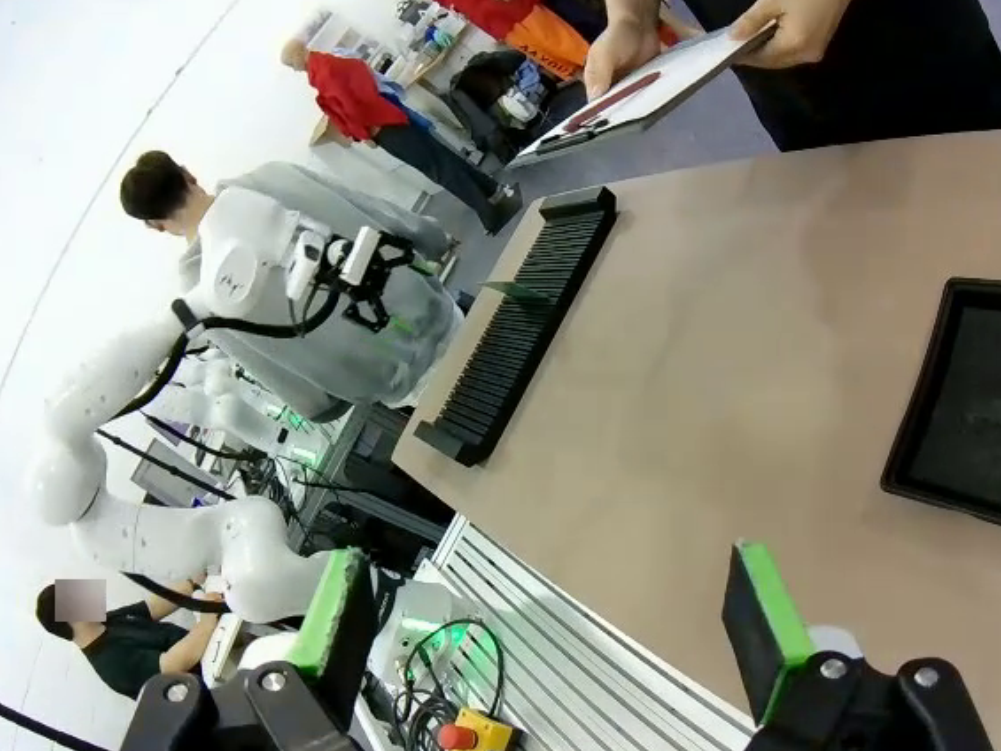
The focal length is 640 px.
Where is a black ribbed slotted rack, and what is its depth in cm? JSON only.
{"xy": [493, 383], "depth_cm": 97.6}
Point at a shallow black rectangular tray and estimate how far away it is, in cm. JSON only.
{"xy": [977, 447], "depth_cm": 39.2}
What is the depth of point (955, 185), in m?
0.510
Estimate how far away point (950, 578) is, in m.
0.373
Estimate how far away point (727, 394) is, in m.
0.639
